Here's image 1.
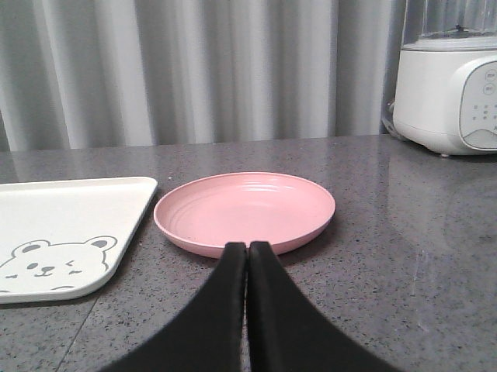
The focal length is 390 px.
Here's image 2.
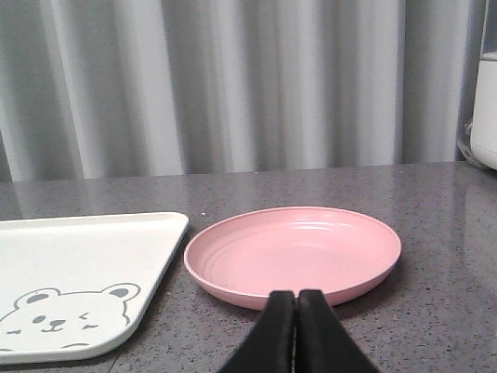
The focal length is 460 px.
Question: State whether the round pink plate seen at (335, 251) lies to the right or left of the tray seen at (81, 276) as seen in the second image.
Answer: right

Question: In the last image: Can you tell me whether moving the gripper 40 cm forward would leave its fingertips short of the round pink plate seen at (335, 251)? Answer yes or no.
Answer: no

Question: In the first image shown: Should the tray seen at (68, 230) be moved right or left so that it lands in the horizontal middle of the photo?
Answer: right

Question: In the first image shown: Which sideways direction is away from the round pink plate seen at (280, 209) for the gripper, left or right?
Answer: left

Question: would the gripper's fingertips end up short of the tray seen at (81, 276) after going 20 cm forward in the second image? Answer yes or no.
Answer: yes

